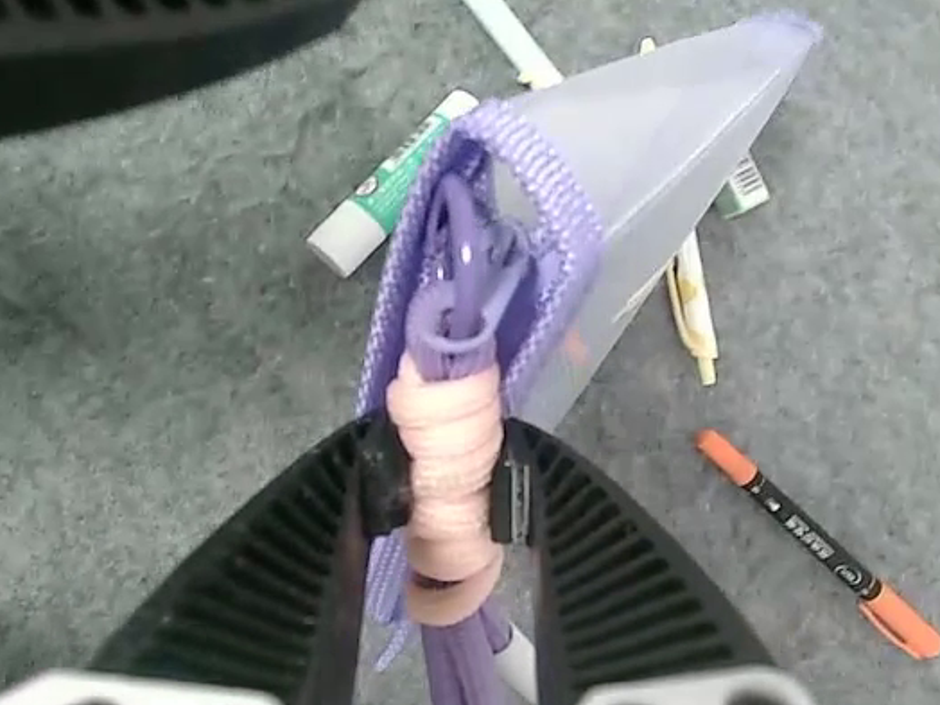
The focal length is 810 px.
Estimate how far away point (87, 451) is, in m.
0.273
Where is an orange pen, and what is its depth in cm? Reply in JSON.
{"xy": [817, 544], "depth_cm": 33.1}
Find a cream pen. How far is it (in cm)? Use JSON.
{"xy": [691, 311], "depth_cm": 33.5}
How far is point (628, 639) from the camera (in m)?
0.084
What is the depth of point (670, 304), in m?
0.334
